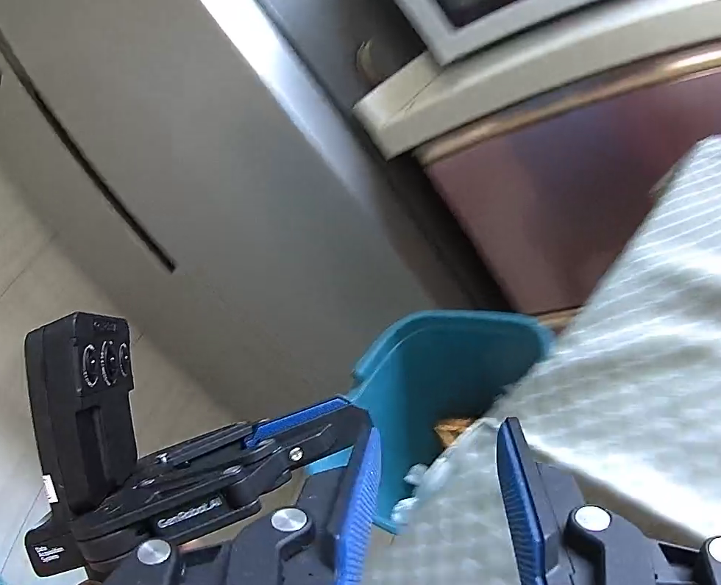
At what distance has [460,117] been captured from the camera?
20.24 inches

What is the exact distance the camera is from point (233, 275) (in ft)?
2.664

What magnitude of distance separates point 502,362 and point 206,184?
52.7 cm

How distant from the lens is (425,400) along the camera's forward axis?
45.8 centimetres

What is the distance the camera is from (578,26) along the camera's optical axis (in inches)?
17.03

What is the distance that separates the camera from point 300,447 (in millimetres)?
181

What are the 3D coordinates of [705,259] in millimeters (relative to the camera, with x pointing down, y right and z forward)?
(-21, 183, 190)

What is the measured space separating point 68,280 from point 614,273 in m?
1.361

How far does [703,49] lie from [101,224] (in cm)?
111.7

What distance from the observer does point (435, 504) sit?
7.80 inches

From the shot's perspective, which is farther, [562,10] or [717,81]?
[562,10]

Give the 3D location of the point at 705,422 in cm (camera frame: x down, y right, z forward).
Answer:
(5.1, 13.6, 13.7)

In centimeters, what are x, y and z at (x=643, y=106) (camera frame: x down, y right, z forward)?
(-21.2, 29.5, 39.0)

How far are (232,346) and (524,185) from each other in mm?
756

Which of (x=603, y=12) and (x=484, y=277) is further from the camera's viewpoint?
(x=484, y=277)

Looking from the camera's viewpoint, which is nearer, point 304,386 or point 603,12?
point 603,12

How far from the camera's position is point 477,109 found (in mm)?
496

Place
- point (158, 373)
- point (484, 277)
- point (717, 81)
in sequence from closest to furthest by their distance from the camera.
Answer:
point (717, 81), point (484, 277), point (158, 373)

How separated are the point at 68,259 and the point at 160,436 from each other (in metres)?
0.602

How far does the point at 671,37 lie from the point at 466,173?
315 millimetres

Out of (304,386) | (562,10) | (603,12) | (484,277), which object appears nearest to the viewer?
(603,12)

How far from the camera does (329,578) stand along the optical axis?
0.209ft

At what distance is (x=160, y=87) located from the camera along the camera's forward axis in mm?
562
